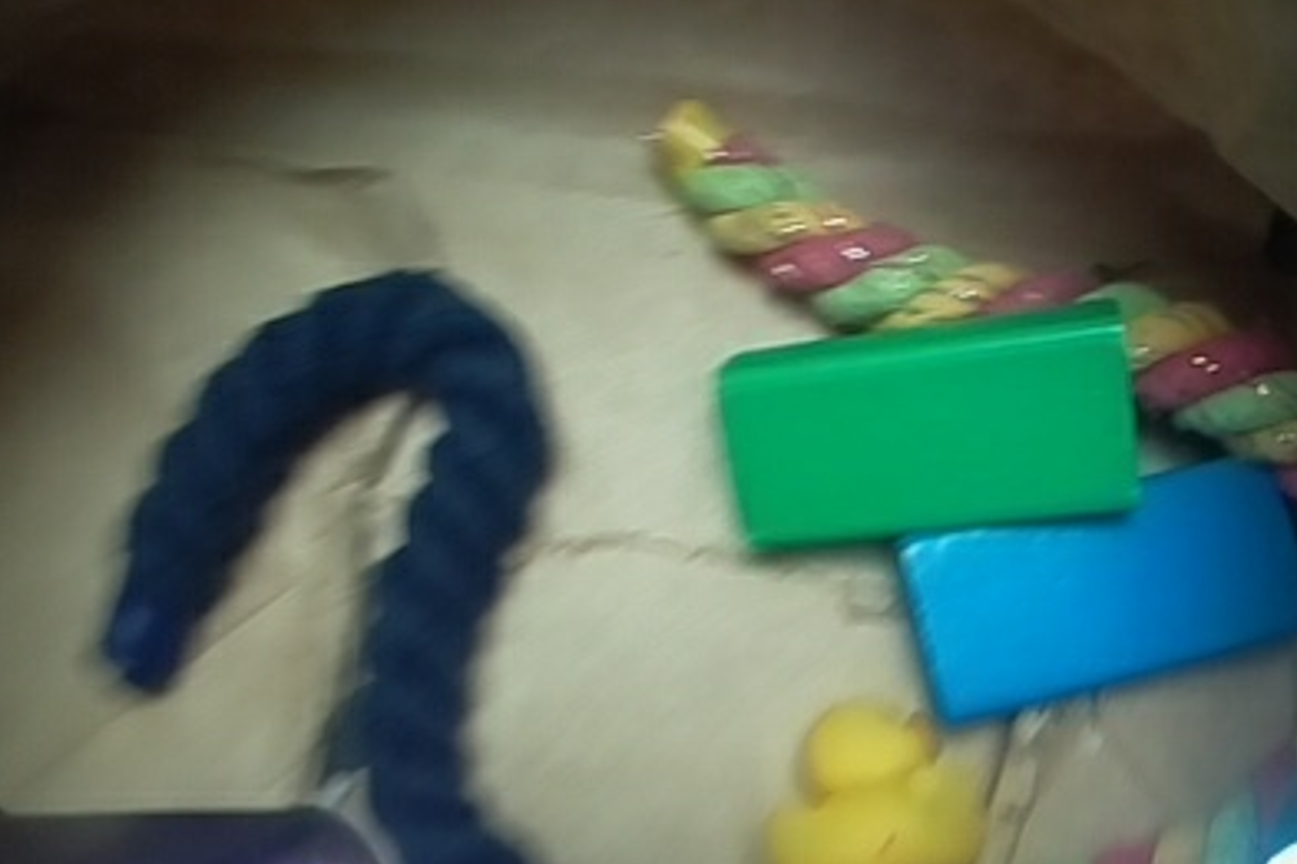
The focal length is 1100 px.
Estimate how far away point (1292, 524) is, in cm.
17.8
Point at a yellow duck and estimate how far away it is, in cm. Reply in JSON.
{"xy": [914, 812], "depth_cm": 17.1}
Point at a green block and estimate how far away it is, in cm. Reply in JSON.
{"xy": [987, 422], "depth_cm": 17.1}
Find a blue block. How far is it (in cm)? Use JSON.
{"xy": [1033, 614], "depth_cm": 17.3}
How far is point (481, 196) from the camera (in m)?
0.195
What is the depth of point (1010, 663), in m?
0.172
